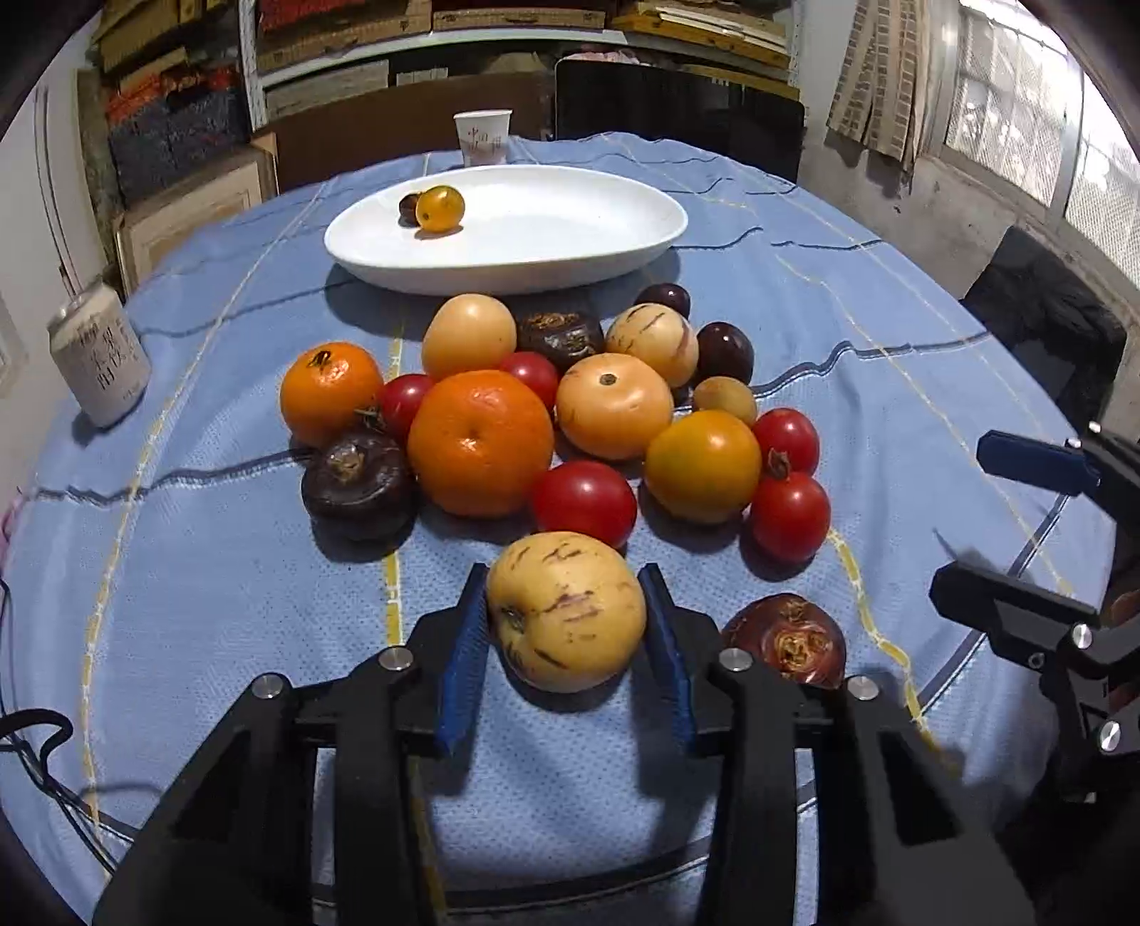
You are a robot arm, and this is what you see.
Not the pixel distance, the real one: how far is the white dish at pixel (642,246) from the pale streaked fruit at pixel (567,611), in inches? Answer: 7.6
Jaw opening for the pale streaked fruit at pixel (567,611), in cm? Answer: 3.7
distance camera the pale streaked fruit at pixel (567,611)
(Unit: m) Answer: 0.091
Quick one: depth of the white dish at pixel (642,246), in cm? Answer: 20.8
